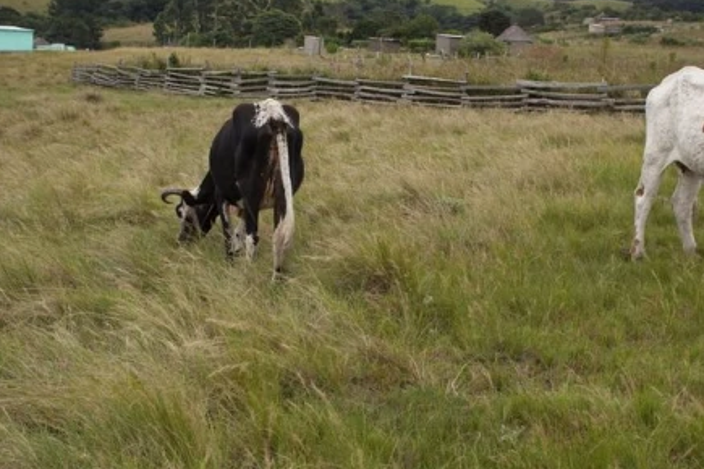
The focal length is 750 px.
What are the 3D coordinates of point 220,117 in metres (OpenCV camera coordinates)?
(-3.16, -2.83, 18.25)

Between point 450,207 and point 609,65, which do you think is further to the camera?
point 609,65

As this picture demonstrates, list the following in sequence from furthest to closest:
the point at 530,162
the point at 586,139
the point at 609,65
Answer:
the point at 609,65, the point at 586,139, the point at 530,162

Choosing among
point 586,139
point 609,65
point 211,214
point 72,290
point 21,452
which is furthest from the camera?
point 609,65

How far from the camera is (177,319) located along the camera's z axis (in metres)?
4.69

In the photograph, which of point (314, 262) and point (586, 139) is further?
point (586, 139)

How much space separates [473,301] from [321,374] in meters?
1.32

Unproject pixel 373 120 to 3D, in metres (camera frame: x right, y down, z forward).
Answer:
(0.46, -2.49, 16.51)

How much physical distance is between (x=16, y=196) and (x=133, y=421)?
6.43 meters

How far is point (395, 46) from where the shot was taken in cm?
4616

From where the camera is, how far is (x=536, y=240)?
639 centimetres

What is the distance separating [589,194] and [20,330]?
572cm

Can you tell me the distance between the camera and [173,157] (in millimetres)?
12009

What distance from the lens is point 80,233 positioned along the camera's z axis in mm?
7676

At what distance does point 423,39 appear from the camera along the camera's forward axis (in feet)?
166

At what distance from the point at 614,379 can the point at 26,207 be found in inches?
271

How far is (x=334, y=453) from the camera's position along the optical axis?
3243 mm

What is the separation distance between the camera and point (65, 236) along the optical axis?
7540mm

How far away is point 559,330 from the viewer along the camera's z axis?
4600mm

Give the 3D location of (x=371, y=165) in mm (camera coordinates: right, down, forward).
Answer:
(273, -960, 10542)

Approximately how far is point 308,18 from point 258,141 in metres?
62.3

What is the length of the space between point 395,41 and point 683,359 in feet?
151

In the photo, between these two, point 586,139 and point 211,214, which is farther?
point 586,139
